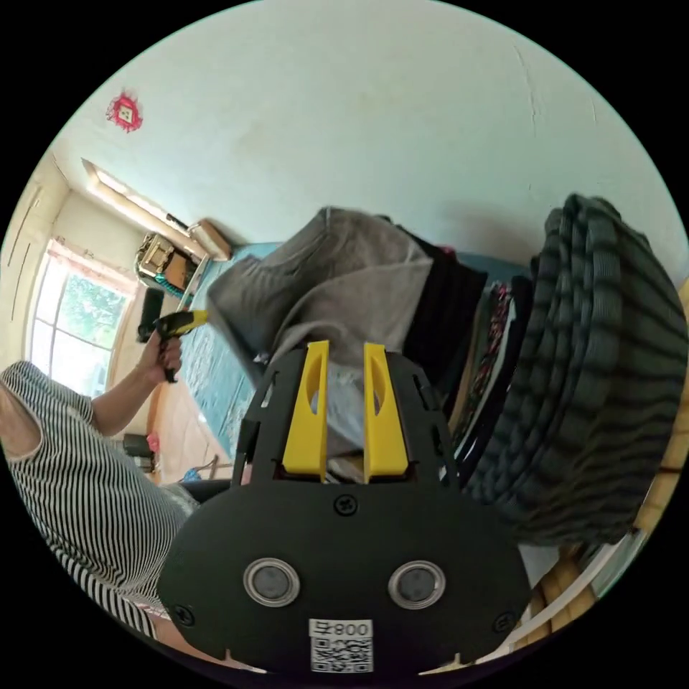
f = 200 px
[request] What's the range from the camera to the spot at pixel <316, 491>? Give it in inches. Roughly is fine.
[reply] roughly 2 in
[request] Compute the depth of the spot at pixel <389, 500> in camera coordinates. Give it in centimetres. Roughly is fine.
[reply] roughly 5 cm
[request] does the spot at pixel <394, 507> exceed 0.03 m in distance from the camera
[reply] yes
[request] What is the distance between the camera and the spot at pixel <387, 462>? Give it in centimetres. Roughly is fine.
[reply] roughly 6 cm
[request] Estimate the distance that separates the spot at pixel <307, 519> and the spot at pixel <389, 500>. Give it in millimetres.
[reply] roughly 23 mm
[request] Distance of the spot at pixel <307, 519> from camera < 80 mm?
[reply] yes
